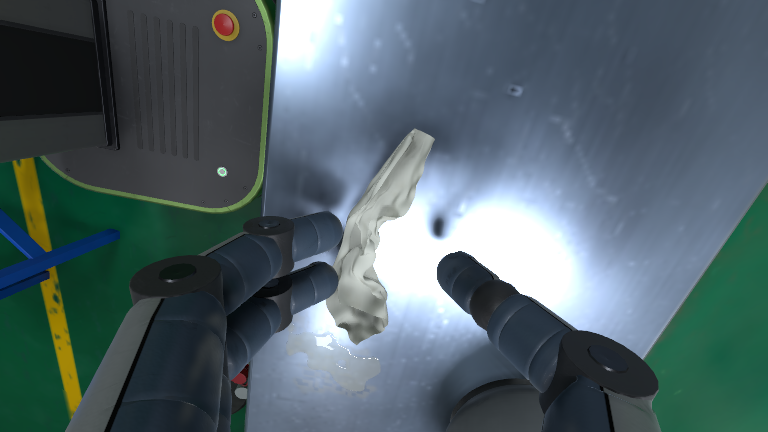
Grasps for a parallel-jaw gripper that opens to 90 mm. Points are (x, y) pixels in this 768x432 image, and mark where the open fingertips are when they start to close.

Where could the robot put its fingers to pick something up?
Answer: [[222, 42], [229, 7]]

